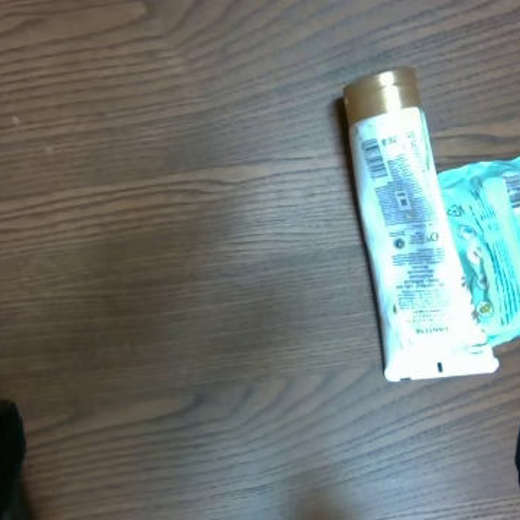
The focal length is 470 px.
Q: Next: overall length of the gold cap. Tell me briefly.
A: 4.6cm.
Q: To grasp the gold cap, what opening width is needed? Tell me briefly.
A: Roughly 2.5cm.
